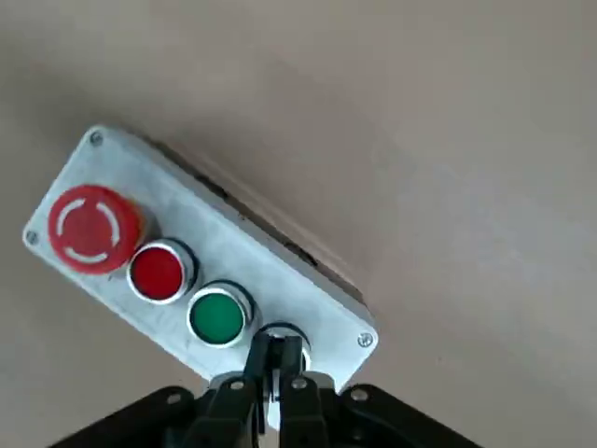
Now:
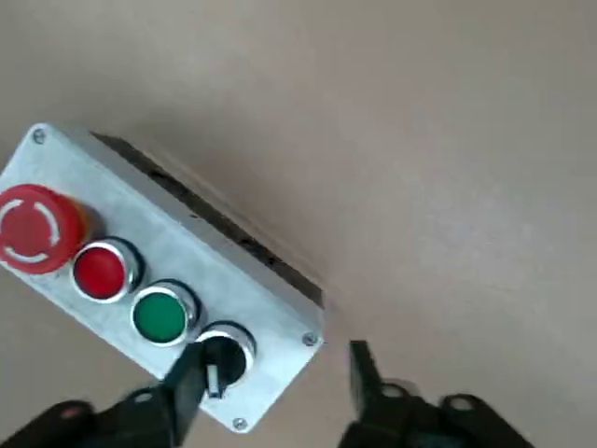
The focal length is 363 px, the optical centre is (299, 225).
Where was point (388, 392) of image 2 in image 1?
on the gripper
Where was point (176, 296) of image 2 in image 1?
[234, 297]
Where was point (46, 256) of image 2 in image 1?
[106, 256]
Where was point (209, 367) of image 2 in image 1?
[273, 369]
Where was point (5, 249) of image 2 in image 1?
[65, 249]
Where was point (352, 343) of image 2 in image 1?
on the gripper
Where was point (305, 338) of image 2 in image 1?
[360, 339]
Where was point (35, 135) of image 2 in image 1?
[93, 138]
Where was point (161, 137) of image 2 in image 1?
[203, 140]
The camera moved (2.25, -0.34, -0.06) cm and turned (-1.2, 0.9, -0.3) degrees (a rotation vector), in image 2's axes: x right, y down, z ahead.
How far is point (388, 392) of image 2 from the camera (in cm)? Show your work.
Same point in image 1: it moves with the camera, so can't triangulate
Estimated depth ≈ 10.2 cm
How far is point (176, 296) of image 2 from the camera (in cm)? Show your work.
Same point in image 1: (234, 297)
Lens distortion: small
Without the rotation = (234, 297) rotated by (1.2, -0.9, 0.3) degrees = (228, 289)
Shift in x = 228 − 176 = 52 px
Pixels from centre = 228 − 299 = -71 px
Depth = (focal length × move right − pixels from centre × move ahead) ÷ shift = (363 × 2.25 − (-71) × (-0.06)) ÷ 52 = (816.75 − 4.26) ÷ 52 = 812.49 ÷ 52 = 15.6 cm
